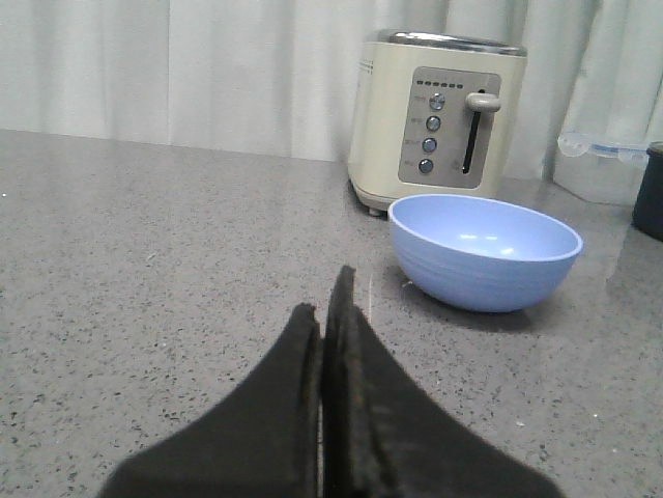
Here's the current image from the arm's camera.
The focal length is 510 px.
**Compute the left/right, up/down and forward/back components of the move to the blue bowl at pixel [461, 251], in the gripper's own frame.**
82 millimetres right, 50 millimetres down, 187 millimetres forward.

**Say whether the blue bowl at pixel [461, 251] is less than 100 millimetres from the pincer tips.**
No.

